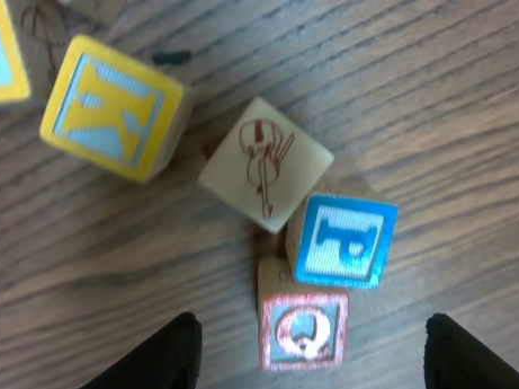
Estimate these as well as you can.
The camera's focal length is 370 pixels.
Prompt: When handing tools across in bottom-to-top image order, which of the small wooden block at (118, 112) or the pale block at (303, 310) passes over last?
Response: the small wooden block

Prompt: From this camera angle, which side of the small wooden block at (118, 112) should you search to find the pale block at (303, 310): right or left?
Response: right

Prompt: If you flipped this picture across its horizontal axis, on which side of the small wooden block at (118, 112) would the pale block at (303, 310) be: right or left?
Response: right

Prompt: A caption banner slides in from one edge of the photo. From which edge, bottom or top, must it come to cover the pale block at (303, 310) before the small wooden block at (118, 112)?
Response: bottom

